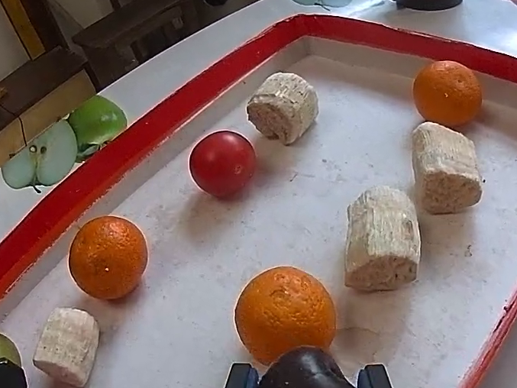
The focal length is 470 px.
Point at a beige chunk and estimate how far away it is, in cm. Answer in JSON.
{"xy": [445, 156], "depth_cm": 17.8}
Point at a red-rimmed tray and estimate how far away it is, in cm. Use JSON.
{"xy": [437, 332], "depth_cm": 16.5}
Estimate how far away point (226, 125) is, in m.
0.268
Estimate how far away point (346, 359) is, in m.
0.166
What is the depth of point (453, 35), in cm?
29.8
